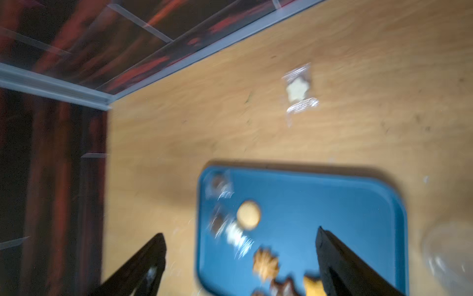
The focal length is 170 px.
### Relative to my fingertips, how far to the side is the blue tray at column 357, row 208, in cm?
right by 14.5 cm

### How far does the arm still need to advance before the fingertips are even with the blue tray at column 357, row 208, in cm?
about 9.1 cm

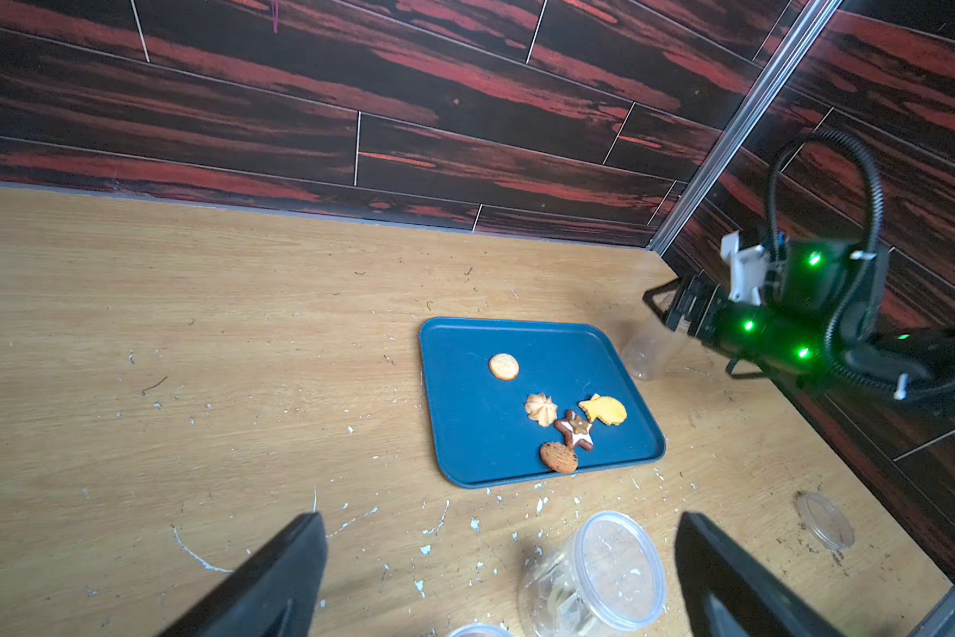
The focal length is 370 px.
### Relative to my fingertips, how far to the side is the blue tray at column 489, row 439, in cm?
left by 0.4 cm

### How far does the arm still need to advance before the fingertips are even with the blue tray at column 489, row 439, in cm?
about 24.6 cm

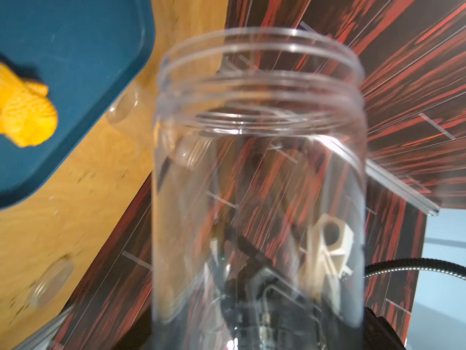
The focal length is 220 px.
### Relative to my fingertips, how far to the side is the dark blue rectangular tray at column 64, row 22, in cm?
left by 14.1 cm

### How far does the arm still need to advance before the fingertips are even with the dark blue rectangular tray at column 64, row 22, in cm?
about 12.8 cm

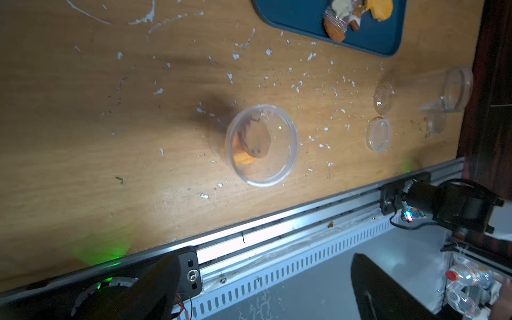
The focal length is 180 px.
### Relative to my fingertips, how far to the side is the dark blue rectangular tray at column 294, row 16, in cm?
right by 4.6 cm

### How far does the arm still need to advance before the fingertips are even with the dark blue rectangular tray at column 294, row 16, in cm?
about 25.9 cm

